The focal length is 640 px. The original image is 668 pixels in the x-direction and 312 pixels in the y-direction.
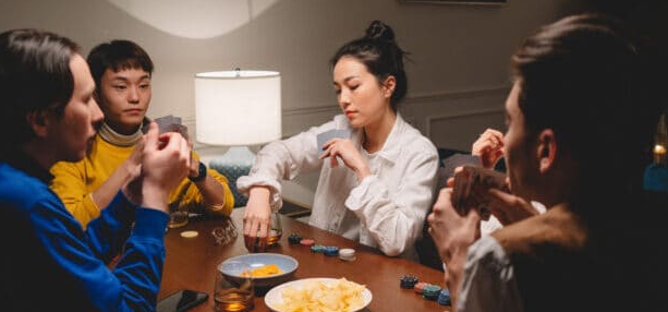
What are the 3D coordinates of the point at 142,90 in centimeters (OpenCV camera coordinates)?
(-66, -23, 219)

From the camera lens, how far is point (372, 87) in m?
2.22

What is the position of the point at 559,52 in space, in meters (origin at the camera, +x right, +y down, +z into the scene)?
(0.29, -0.13, 0.82)

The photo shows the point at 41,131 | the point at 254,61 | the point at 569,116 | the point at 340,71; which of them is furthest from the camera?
the point at 254,61

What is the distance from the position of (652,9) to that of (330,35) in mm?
2286

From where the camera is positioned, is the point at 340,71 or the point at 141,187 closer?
the point at 141,187

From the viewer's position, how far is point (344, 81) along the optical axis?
2.23 meters

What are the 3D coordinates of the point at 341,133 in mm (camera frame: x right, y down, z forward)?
(26, -77, 2187)

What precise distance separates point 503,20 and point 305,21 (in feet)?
5.42

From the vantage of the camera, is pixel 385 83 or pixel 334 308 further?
pixel 385 83

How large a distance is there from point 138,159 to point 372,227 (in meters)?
0.70

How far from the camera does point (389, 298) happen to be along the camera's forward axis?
142 centimetres

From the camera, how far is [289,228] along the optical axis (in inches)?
79.4

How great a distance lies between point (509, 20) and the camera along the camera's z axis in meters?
4.36

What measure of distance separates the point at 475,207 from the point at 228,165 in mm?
1819

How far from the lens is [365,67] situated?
2222 millimetres

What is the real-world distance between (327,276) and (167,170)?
56cm

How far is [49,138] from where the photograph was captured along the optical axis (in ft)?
3.34

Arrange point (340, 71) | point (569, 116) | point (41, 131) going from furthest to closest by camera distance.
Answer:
point (340, 71) → point (41, 131) → point (569, 116)

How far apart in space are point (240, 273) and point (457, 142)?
9.67ft

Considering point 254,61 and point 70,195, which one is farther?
point 254,61

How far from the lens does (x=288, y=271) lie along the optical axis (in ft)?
4.99

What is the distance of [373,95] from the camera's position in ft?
7.27
